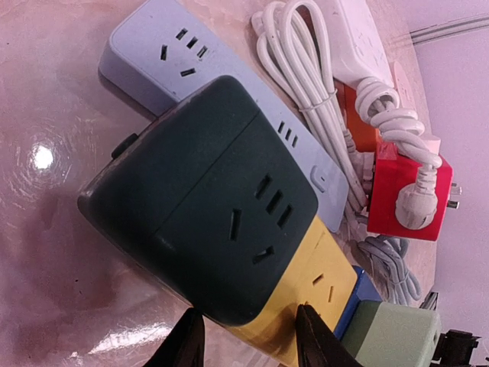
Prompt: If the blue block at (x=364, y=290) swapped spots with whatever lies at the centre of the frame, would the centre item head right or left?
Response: right

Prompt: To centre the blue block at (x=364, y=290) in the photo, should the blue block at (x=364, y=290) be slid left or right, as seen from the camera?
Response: left

